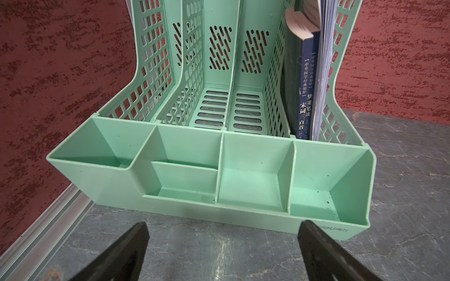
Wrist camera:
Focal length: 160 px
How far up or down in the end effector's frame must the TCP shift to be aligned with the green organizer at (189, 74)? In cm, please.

up 5.5 cm

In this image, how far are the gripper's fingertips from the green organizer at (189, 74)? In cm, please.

27.2 cm

